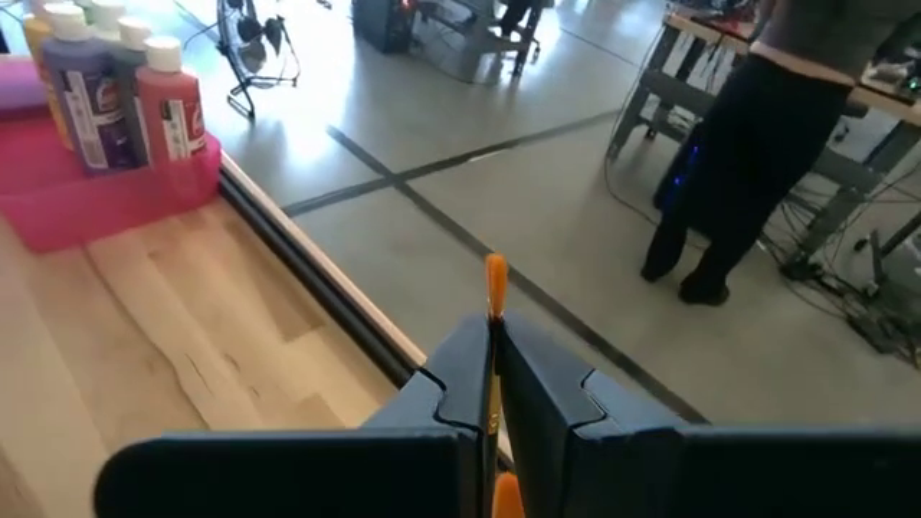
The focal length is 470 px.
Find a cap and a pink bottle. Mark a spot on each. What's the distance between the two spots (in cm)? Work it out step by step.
Cap: at (164, 51), depth ~ 40.2 cm
Pink bottle: at (167, 84), depth ~ 41.0 cm
Difference in the image plane ~ 2.6 cm
Depth difference = 41.0 - 40.2 = 0.8 cm
Total distance = sqrt(difference in the image plane**2 + depth difference**2) = sqrt(2.6**2 + 0.8**2) = 2.7 cm
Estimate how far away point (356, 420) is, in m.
0.359
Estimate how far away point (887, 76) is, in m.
2.138
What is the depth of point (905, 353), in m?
1.998
